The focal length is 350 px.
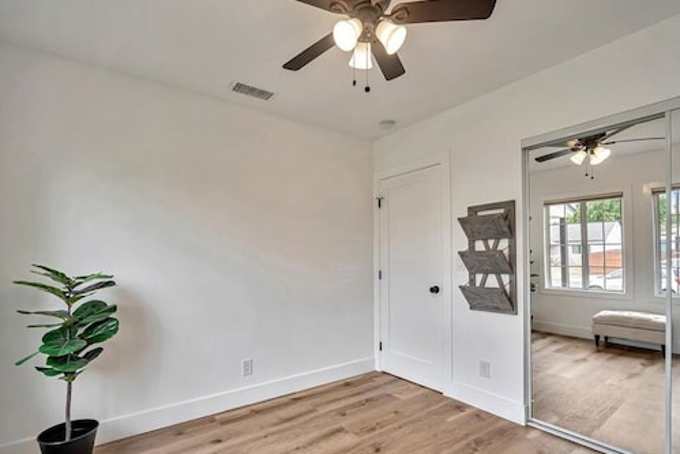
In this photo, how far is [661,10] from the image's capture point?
211 centimetres

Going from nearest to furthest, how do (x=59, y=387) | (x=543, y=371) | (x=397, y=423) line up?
(x=59, y=387), (x=397, y=423), (x=543, y=371)

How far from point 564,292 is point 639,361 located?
0.67 metres

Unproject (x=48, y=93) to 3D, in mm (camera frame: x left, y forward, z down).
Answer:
(1965, 2334, -888)

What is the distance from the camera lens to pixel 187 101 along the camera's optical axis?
9.48 ft

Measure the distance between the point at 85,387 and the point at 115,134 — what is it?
1.81 metres

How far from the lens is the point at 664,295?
88.1 inches

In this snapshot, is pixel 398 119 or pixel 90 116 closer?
pixel 90 116

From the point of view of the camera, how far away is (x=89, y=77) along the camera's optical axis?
2491 millimetres

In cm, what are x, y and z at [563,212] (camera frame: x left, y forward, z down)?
(-183, 295, -11)

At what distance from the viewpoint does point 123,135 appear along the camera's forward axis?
102 inches

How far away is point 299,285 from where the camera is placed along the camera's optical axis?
3.39 metres

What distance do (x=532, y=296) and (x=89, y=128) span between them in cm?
358

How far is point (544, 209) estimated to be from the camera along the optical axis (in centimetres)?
293

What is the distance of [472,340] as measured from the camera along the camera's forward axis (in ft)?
9.91

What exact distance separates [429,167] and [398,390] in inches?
86.7

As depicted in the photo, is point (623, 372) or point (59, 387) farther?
point (623, 372)

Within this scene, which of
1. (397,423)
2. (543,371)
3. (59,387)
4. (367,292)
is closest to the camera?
(59,387)

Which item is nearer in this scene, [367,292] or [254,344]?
[254,344]

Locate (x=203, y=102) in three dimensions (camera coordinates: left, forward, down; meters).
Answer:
(1.16, 2.97, -1.03)

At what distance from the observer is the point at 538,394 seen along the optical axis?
2945mm

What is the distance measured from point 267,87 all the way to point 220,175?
0.82 metres

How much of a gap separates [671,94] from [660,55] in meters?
0.25
